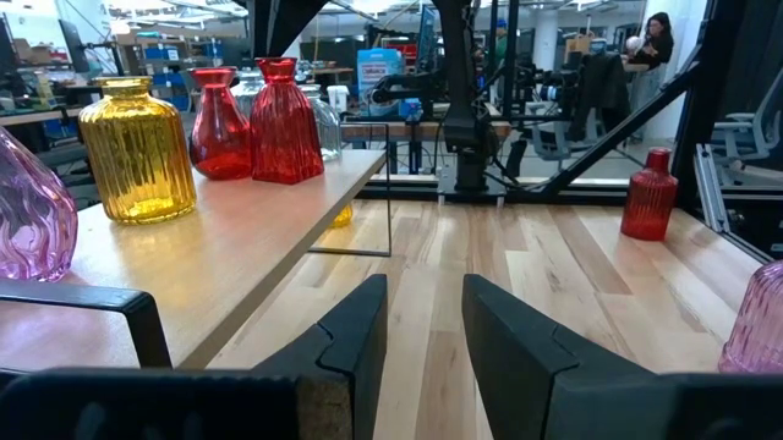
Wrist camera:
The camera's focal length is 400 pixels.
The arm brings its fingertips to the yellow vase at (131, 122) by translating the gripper 177 millimeters left, 30 millimeters up and 158 millimeters forward.
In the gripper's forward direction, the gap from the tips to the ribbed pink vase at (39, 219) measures 81 millimeters.
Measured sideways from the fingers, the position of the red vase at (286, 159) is 110 millimeters left.
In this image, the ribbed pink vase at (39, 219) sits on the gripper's left.
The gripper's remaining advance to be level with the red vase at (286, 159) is 266 millimeters.
